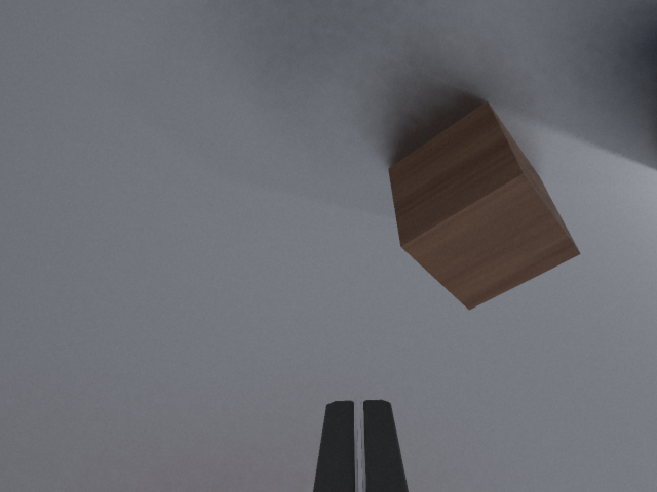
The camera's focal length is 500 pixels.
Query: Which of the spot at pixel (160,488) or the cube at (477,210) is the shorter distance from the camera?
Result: the cube at (477,210)
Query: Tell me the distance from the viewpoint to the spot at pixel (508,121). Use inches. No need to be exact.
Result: 6 in
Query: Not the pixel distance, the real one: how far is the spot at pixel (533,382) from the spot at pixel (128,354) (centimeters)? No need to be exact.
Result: 20 cm
